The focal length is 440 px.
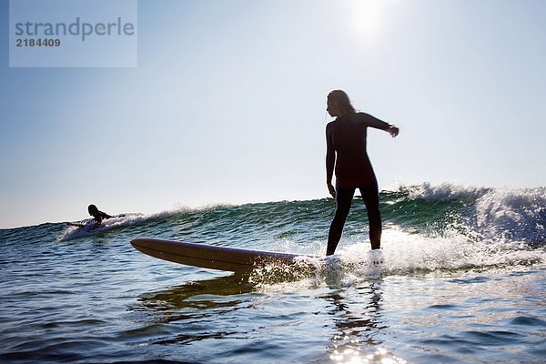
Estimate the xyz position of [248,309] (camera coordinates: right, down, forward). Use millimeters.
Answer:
(-201, 1063, 3670)

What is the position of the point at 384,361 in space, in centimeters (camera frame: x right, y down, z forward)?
(56, 89, 220)

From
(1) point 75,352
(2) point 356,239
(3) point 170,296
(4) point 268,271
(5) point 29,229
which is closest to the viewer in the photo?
(1) point 75,352

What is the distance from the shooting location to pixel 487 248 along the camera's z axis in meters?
6.83

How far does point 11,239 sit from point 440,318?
23.0 m

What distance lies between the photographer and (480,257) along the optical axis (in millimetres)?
5941

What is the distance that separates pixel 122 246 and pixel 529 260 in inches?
409

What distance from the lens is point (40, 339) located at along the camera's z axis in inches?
114

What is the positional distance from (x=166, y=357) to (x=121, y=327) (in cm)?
99

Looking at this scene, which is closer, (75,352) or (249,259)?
(75,352)

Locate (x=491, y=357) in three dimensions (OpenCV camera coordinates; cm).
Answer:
(110, 88, 221)

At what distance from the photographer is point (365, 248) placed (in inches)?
253

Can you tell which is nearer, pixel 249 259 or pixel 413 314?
pixel 413 314

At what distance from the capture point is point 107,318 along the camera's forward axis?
3586mm

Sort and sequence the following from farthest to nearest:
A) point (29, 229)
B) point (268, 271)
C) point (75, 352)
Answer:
point (29, 229) → point (268, 271) → point (75, 352)

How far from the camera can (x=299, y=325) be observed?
119 inches

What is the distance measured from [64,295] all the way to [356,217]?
8.76m

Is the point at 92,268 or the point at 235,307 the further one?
the point at 92,268

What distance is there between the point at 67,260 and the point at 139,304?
6314 mm

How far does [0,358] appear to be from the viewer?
2.53 metres

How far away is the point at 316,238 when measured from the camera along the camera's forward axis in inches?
415

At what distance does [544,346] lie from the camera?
7.55 feet

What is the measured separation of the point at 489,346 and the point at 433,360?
0.43 meters
